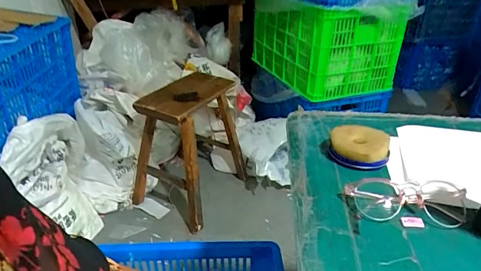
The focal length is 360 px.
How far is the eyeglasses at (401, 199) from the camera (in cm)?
37.7
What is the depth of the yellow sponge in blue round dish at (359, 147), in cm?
45.2
